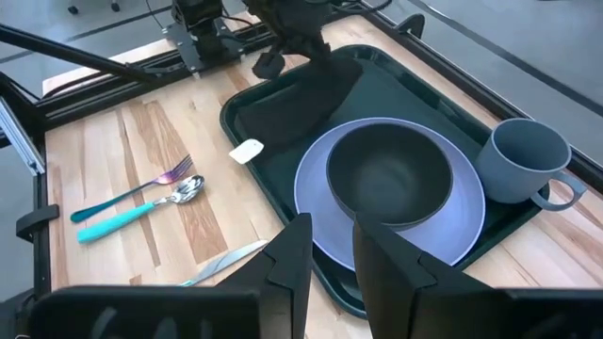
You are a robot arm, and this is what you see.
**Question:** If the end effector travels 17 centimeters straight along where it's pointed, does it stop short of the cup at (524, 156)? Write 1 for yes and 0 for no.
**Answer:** 1

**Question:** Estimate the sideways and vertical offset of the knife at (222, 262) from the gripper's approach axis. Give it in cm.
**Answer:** 11.7 centimeters left; 20.1 centimeters down

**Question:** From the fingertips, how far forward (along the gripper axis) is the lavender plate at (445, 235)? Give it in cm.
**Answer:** around 24.2 centimeters

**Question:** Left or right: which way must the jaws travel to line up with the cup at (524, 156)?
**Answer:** right

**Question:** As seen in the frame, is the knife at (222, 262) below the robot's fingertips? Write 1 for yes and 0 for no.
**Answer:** 1

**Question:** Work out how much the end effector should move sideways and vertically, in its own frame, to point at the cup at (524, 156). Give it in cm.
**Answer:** 28.6 centimeters right; 6.8 centimeters down

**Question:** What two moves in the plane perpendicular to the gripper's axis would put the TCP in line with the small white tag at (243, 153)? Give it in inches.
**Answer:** 4.1 inches left; 3.5 inches down

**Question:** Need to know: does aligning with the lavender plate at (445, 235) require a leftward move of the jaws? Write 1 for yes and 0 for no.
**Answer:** 0

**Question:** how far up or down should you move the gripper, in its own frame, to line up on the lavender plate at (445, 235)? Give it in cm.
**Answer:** 15.8 centimeters down

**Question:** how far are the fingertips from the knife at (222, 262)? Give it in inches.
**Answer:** around 13.3 inches

